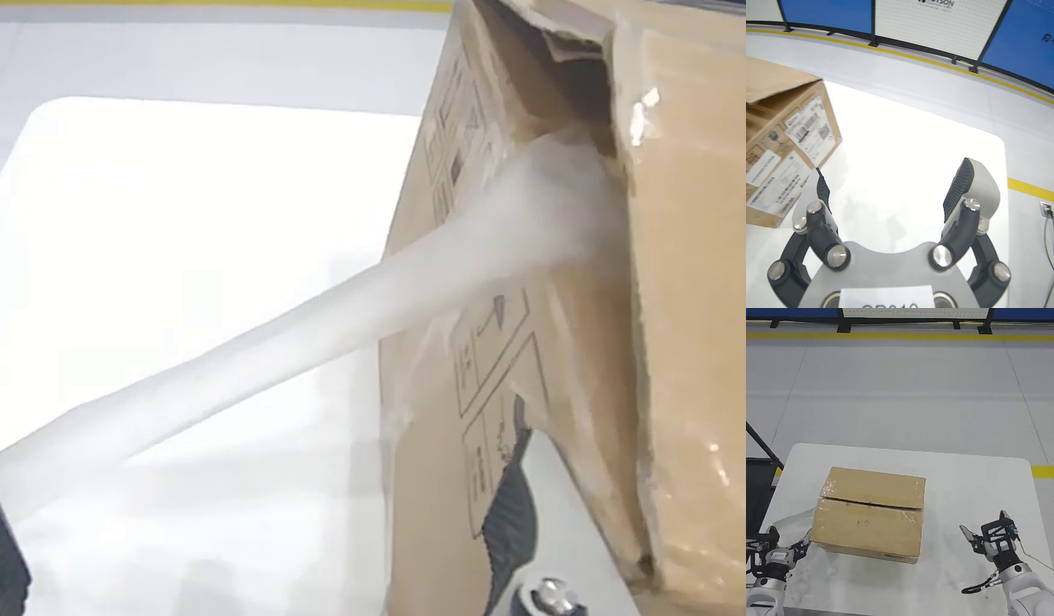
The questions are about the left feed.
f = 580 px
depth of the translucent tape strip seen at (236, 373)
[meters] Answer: Roughly 0.188 meters.
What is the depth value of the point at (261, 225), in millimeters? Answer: It's roughly 388 millimeters from the lens.
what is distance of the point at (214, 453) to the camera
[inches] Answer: It's roughly 10.5 inches from the lens.
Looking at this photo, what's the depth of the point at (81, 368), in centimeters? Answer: 28.4 centimeters from the camera.
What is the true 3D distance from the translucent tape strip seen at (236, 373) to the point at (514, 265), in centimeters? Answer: I'd say 8.9 centimeters.
